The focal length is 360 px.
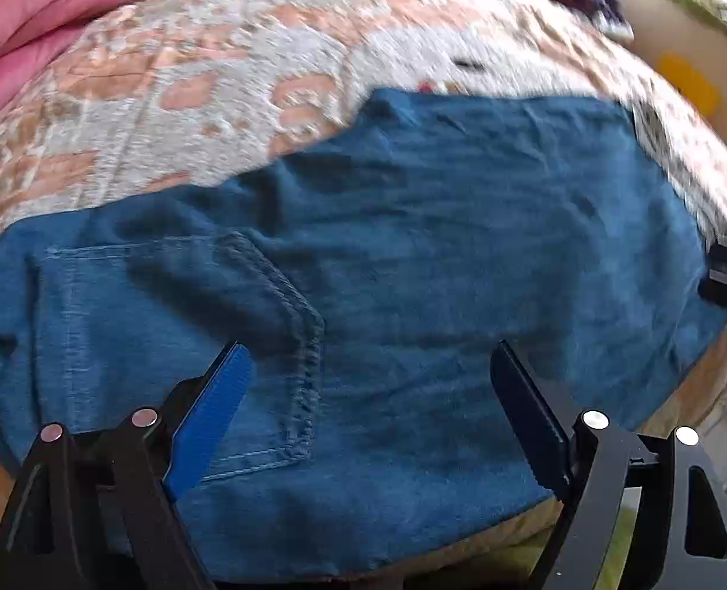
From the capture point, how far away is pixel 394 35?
28.0 cm

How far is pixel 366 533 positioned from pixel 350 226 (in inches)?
4.98

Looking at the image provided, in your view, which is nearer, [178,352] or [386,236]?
[178,352]

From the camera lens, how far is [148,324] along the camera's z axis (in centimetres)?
12.0

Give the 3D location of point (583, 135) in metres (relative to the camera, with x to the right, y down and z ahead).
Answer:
(0.153, -0.106, 0.197)

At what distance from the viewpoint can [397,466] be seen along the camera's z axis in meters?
0.119

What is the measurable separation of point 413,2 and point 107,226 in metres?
0.440

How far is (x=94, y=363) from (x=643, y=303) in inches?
10.35

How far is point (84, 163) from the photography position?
7.27 inches

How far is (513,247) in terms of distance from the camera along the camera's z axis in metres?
0.163

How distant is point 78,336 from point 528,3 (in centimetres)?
72.0

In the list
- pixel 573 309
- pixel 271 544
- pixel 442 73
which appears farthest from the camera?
pixel 442 73

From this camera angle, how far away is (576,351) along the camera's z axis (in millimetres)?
146

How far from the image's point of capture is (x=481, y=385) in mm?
140

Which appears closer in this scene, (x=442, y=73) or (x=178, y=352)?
(x=178, y=352)

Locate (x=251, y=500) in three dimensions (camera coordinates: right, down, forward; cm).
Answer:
(-3.8, 7.2, 10.6)

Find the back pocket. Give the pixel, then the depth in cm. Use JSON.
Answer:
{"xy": [182, 326], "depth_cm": 12.6}

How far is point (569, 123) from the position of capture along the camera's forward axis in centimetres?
20.0
